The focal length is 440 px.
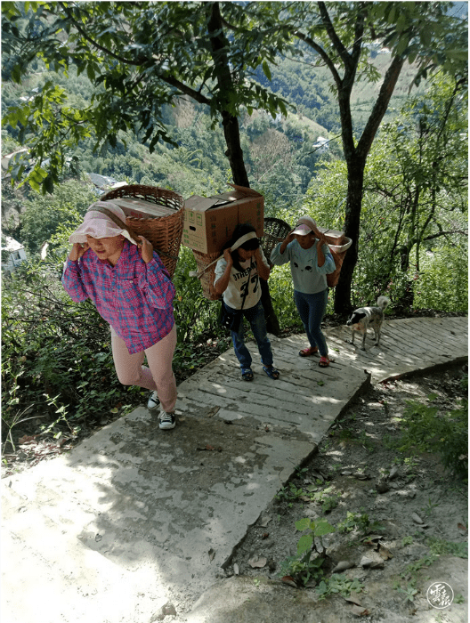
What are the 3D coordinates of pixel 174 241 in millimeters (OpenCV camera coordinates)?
(-487, -567, 3580)

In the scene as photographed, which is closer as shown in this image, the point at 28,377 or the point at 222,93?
the point at 222,93

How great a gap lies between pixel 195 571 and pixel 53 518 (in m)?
1.05

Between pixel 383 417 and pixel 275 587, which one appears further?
pixel 383 417

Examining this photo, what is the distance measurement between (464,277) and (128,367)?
954cm

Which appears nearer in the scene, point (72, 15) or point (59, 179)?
point (72, 15)

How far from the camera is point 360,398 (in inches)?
190

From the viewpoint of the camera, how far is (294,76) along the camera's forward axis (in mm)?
10414

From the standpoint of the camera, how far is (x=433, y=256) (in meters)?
14.0

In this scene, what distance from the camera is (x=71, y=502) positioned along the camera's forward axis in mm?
3166

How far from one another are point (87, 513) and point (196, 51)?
12.6 ft

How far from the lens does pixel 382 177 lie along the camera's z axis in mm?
9172

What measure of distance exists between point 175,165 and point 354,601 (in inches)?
546

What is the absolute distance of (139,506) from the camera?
10.3ft

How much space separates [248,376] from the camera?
4.86 meters

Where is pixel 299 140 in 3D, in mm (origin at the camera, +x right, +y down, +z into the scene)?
(2428, -6448, 16609)

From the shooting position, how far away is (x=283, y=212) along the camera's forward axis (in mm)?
10781

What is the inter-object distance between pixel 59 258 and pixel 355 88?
515cm

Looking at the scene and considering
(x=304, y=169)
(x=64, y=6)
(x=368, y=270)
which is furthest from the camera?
(x=304, y=169)

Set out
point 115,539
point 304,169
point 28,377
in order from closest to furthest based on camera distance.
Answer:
point 115,539
point 28,377
point 304,169

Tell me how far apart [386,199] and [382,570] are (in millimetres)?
8238

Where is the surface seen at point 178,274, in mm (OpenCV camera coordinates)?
(-777, -508, 6066)

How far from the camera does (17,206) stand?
1487 cm
